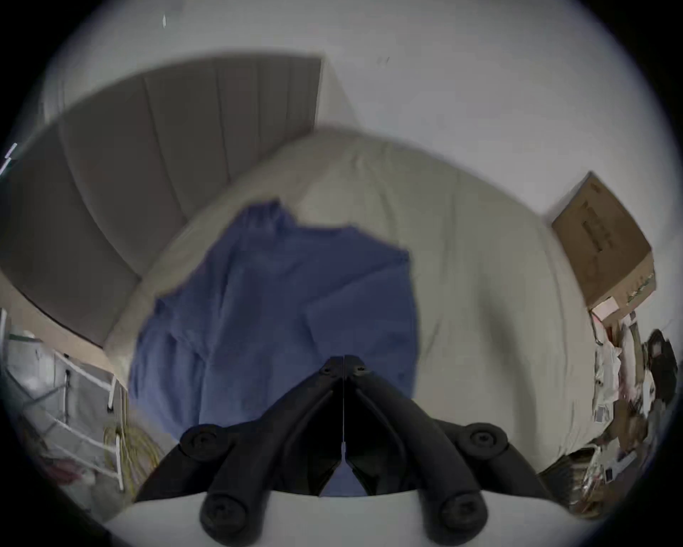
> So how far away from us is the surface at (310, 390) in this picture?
2.9 inches
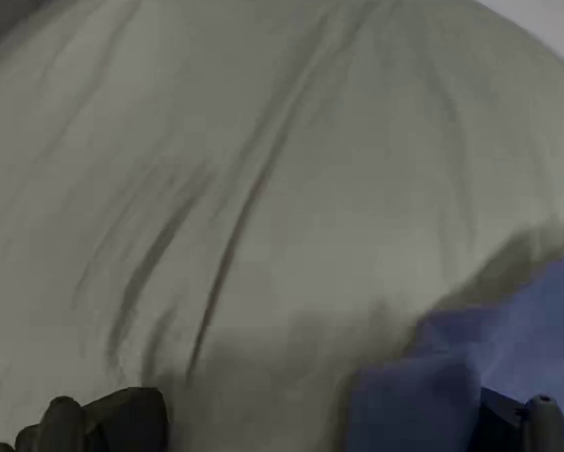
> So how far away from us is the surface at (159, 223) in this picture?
3.6 inches
